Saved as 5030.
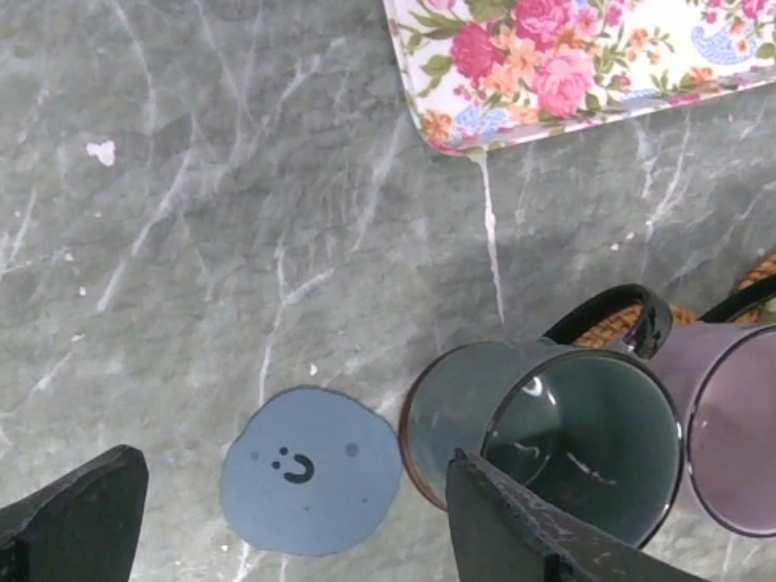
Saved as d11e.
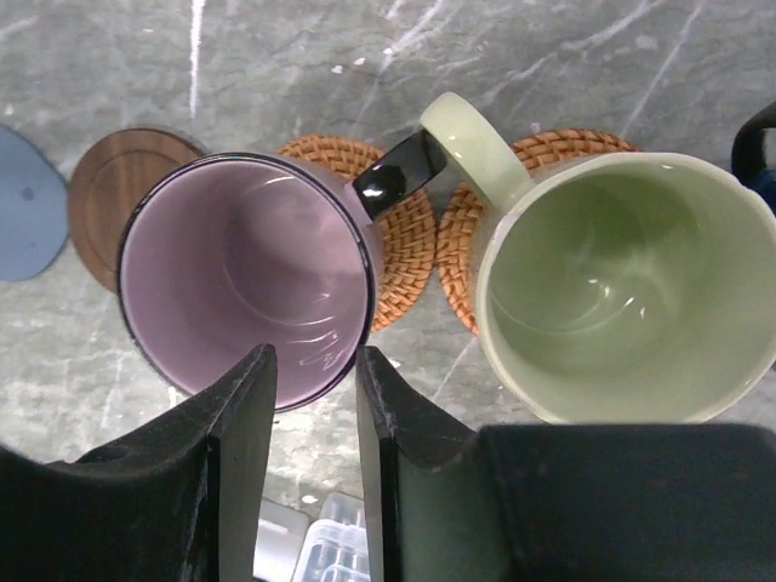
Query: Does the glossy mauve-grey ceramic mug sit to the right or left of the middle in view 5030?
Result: Right.
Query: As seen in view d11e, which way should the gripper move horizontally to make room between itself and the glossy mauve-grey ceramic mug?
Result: Right.
